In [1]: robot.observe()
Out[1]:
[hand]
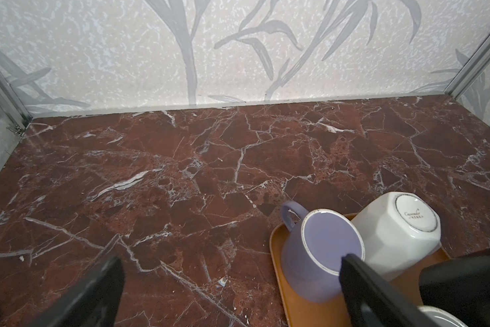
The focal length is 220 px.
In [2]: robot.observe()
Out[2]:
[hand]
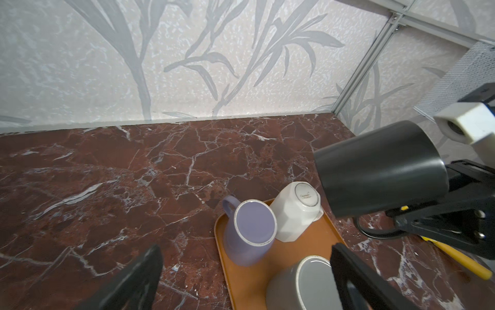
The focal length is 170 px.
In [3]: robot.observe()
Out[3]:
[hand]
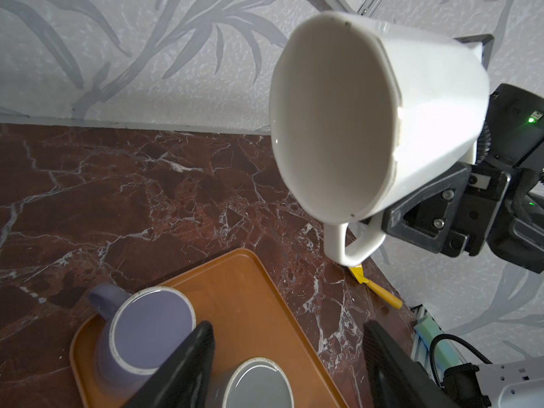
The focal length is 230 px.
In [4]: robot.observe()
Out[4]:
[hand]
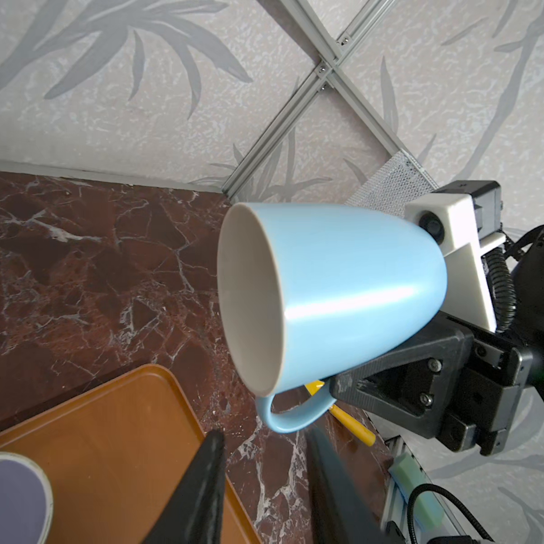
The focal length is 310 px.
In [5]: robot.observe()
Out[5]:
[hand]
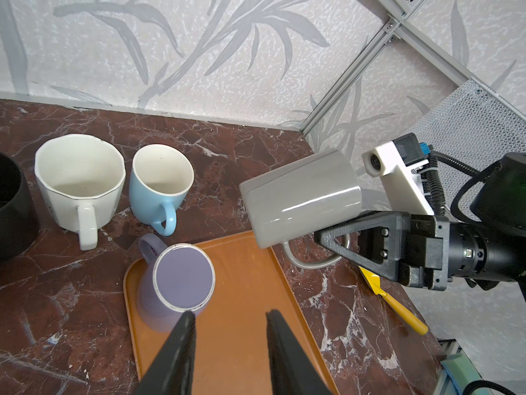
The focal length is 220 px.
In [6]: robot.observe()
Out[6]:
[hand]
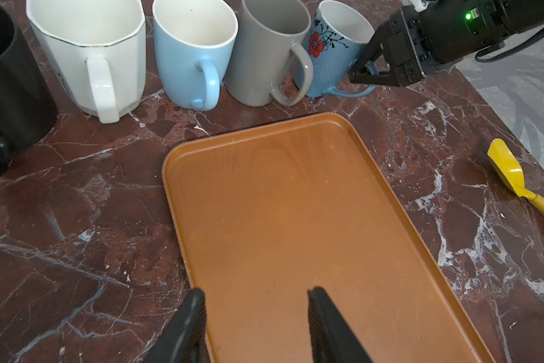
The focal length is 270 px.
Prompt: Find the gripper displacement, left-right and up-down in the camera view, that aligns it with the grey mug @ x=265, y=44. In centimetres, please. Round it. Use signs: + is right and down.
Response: [1, -5]

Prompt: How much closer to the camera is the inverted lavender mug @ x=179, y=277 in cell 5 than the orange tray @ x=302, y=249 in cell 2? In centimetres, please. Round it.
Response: 11

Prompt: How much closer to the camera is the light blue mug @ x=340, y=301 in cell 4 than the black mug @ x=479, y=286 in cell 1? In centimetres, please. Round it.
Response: 8

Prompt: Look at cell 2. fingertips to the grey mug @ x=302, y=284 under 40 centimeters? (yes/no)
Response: yes

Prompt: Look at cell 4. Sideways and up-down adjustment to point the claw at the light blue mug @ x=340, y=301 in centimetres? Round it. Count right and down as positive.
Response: [3, -2]

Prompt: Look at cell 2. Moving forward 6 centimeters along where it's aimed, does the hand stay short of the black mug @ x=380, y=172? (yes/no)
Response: yes

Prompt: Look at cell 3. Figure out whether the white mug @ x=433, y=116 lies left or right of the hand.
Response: right

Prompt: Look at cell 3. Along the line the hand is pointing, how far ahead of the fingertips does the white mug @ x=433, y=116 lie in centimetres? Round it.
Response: 3

